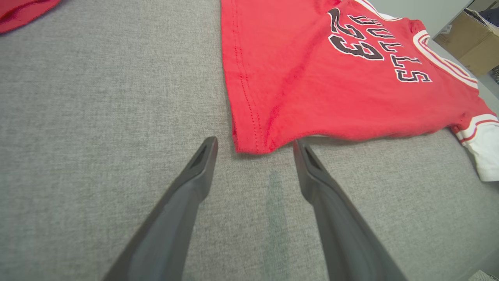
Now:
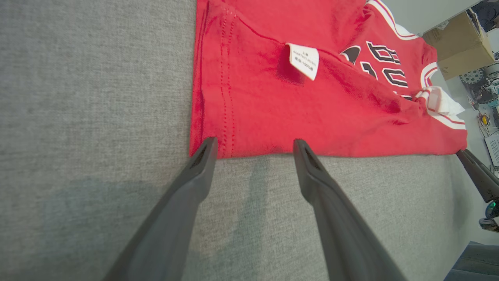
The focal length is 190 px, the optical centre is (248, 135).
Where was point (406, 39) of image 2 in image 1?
[391, 21]
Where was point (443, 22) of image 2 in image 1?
[446, 26]
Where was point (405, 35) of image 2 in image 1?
[390, 19]
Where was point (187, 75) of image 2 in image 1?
[217, 17]
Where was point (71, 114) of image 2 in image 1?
[159, 24]
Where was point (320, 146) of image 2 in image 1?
[315, 57]
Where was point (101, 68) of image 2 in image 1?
[173, 11]
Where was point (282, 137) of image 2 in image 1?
[282, 48]
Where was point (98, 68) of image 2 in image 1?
[172, 11]
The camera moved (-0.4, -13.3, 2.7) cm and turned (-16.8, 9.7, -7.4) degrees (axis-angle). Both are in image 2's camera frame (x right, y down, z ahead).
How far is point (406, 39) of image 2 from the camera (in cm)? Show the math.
Match in image 1: (391, 21)
Lens distortion: too large to triangulate
Estimated depth ≈ 29.0 cm
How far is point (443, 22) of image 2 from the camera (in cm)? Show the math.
Match in image 1: (446, 26)
Lens distortion: too large to triangulate
Estimated depth ≈ 76.5 cm
